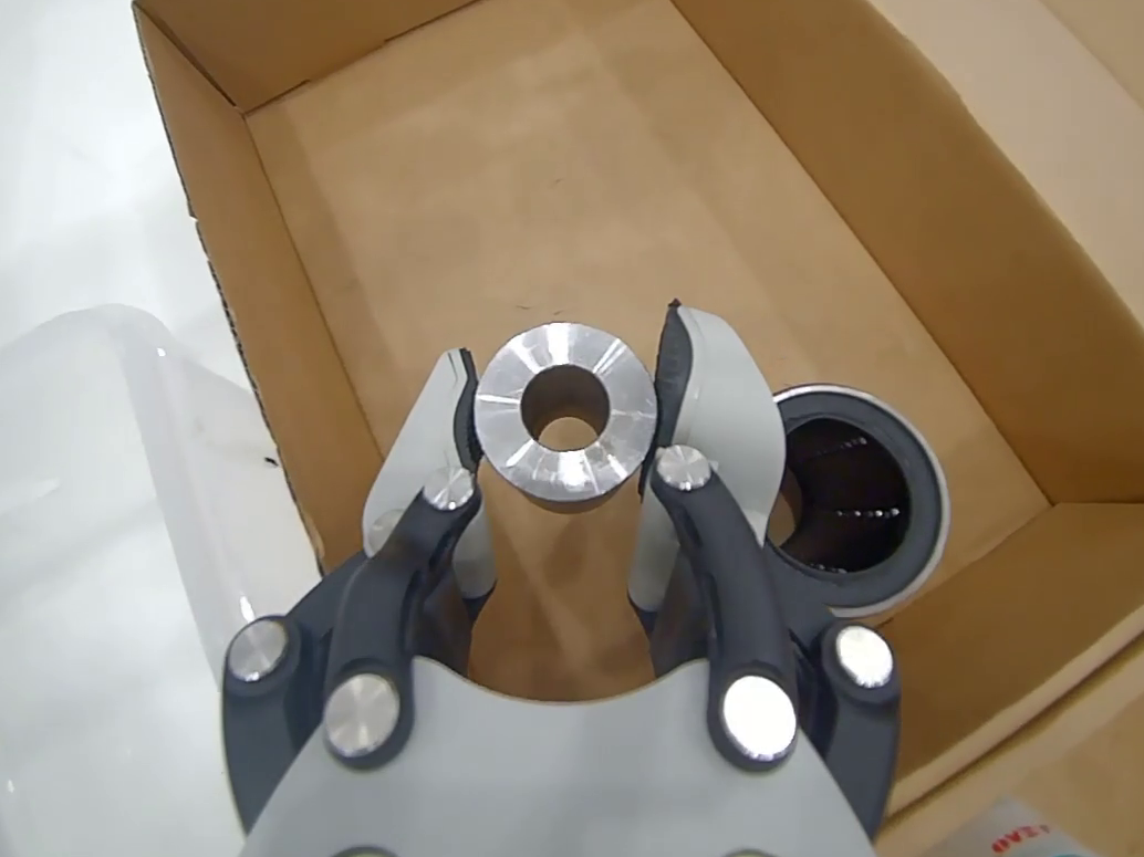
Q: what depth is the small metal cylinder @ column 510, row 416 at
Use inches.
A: 4.2
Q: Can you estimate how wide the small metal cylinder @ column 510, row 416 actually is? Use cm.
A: 3.7
